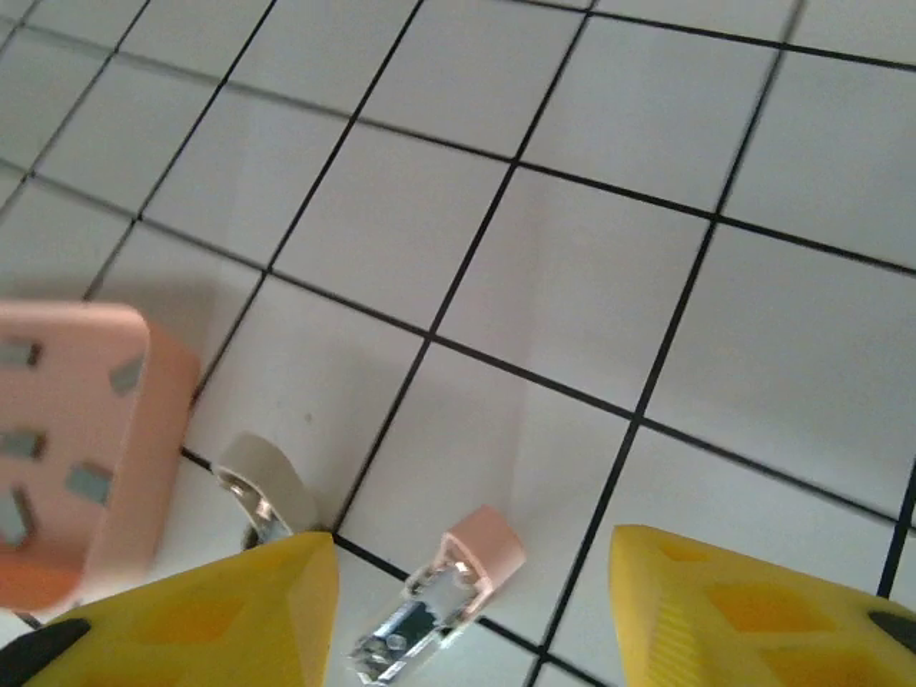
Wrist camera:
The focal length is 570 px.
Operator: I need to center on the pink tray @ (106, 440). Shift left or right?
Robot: Left for the pink tray.
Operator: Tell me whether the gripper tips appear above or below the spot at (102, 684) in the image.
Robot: The gripper tips appear above the spot at (102, 684) in the image.
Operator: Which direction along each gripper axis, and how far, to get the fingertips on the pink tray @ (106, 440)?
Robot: You'd move 7.2 inches left, 3.8 inches down and 6.6 inches forward.
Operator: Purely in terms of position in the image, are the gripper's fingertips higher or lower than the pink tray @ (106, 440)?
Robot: The gripper's fingertips are lower in the image.
